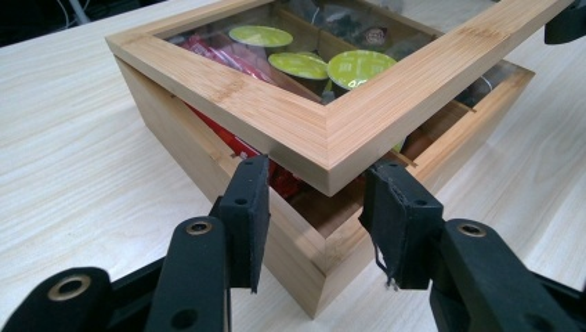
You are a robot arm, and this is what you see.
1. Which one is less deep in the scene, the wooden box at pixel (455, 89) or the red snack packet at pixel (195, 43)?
The wooden box.
